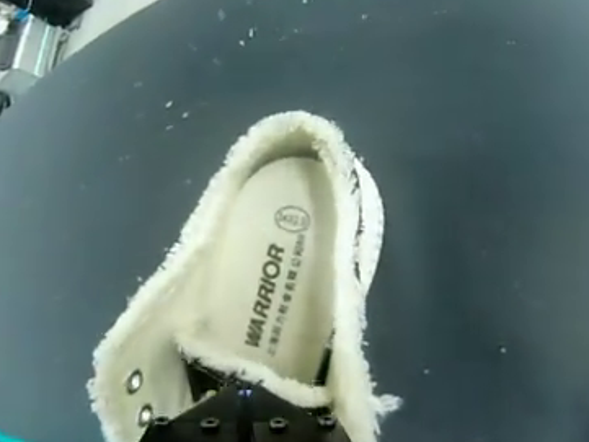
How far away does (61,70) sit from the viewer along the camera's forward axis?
11.22 inches

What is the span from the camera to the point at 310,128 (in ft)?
0.464

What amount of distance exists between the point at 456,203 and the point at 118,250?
0.708ft

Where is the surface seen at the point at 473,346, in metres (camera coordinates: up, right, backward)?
(-0.060, 0.095, -0.152)

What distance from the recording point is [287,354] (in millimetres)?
148

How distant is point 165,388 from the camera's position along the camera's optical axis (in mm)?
107

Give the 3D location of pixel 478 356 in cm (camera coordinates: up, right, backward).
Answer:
(-6.5, 9.8, -15.1)

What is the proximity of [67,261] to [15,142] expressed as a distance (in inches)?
7.66

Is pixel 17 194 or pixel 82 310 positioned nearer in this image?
pixel 82 310

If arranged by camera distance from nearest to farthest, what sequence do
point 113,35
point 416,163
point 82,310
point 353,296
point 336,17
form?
1. point 353,296
2. point 416,163
3. point 336,17
4. point 82,310
5. point 113,35

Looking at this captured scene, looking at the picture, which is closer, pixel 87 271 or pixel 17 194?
pixel 87 271

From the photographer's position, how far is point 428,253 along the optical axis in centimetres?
16.6

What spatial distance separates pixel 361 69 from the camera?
0.621ft

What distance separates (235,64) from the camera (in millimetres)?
214

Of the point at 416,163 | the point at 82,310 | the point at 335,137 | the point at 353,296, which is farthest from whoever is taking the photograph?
the point at 82,310

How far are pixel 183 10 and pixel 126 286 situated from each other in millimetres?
227

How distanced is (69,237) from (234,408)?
228 mm

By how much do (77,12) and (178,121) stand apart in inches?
84.11

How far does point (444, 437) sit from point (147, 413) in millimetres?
152

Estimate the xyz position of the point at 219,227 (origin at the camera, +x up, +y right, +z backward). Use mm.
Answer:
(-3, -33, -149)

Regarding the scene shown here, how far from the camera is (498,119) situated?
0.164 meters

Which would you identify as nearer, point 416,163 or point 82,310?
point 416,163

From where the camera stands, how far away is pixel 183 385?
0.378ft
